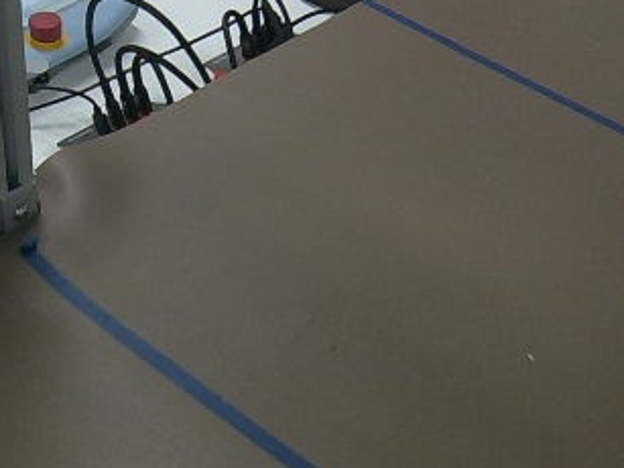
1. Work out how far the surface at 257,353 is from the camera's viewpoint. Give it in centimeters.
48.4 centimeters
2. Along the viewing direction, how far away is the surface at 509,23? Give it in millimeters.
779 millimeters
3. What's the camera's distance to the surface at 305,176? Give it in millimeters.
597 millimeters
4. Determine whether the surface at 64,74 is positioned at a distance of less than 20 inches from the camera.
no
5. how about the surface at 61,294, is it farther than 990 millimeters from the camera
no
